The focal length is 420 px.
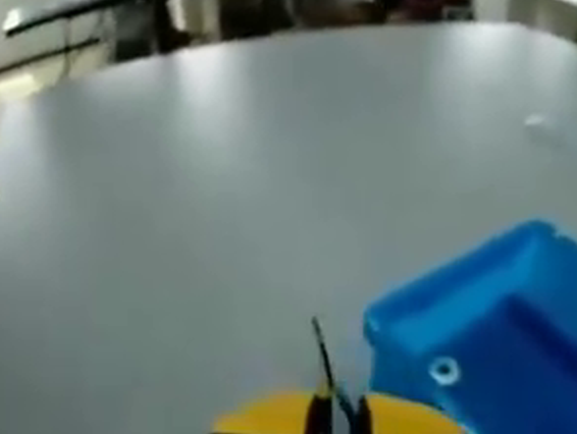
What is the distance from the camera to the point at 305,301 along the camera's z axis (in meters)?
0.228

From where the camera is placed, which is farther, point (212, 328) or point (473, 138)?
point (473, 138)

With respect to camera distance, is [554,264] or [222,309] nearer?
[554,264]

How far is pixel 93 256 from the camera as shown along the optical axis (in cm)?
25.9

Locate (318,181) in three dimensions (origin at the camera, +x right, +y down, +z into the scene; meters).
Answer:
(0.023, -0.027, 0.322)

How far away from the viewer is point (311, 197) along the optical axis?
0.305m

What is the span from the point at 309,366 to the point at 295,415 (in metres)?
0.111

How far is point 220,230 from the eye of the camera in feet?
0.911

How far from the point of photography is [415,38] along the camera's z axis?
689 mm

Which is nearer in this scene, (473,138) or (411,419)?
(411,419)

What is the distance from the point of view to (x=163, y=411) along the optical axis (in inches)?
6.92

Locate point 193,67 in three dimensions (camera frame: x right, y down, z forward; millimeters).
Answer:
(-140, -210, 558)

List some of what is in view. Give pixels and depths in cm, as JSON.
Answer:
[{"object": "container", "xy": [568, 417], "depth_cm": 15.2}]

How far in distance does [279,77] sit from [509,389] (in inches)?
17.72

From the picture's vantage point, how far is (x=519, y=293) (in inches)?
8.13

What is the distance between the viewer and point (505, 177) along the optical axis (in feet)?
1.046

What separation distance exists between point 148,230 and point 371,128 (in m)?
0.232

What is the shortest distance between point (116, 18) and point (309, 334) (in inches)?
88.51
